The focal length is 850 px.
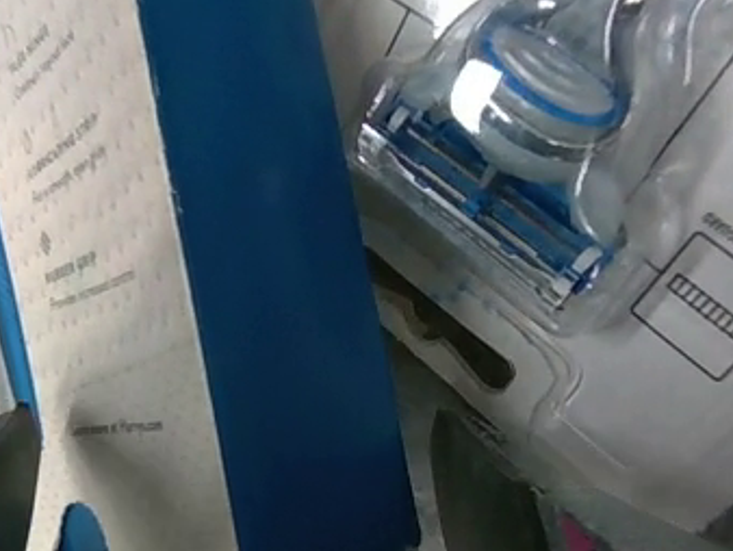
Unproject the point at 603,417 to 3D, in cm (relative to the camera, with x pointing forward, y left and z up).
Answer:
(14.1, -3.7, -2.3)

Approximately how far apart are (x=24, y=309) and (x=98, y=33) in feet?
0.199

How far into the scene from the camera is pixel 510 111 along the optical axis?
12.1cm

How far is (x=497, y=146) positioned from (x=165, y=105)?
0.046 m

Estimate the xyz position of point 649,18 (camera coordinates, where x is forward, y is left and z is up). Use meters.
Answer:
(0.118, -0.036, 0.033)

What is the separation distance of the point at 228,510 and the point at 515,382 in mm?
60

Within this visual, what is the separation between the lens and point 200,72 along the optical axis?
118 millimetres

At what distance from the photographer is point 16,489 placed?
12.7cm

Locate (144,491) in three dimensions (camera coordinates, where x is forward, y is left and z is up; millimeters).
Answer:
(128, 35, -34)

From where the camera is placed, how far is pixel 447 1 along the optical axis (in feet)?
0.429

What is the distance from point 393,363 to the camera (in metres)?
0.165

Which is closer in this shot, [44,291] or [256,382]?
[256,382]

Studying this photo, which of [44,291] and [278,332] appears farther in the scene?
[44,291]

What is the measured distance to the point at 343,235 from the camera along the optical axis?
0.424 ft

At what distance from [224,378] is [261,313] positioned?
0.44 inches

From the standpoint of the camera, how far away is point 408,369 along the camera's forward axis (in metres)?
0.164

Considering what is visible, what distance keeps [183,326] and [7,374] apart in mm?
74

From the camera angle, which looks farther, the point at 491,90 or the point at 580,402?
the point at 580,402

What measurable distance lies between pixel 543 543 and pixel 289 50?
0.253 feet

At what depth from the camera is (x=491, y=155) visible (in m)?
0.125

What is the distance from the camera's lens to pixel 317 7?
0.143m
